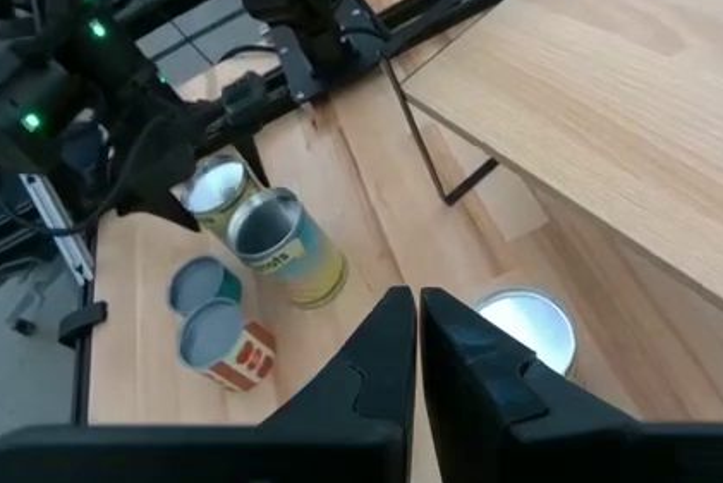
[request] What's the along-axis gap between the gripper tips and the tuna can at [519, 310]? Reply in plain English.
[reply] To be level with the tuna can at [519, 310], the gripper must still advance 199 millimetres.
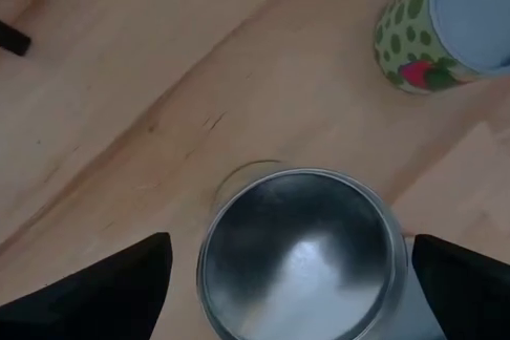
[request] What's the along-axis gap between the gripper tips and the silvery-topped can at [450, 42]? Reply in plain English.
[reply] To be level with the silvery-topped can at [450, 42], the gripper must still advance 66 millimetres.
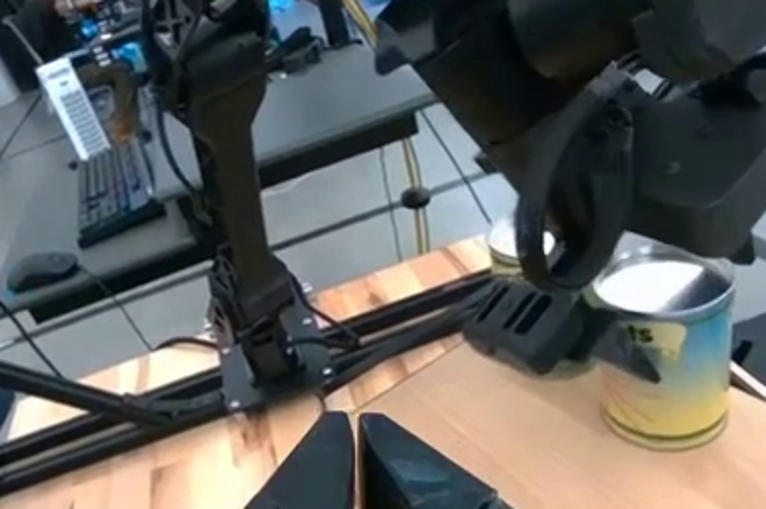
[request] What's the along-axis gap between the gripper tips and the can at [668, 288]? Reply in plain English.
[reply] To be level with the can at [668, 288], the gripper must still advance 231 millimetres.
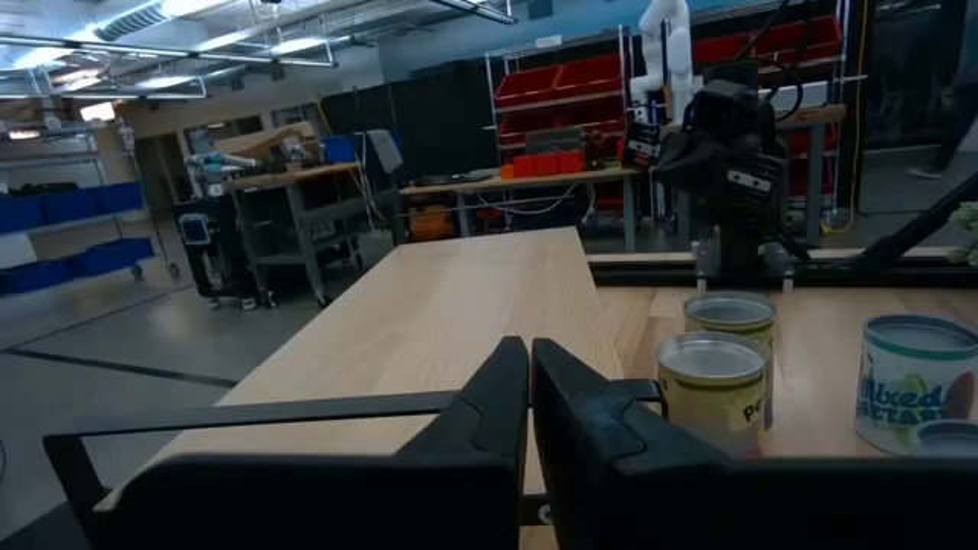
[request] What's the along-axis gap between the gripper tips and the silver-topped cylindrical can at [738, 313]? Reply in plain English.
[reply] To be level with the silver-topped cylindrical can at [738, 313], the gripper must still advance 252 millimetres.
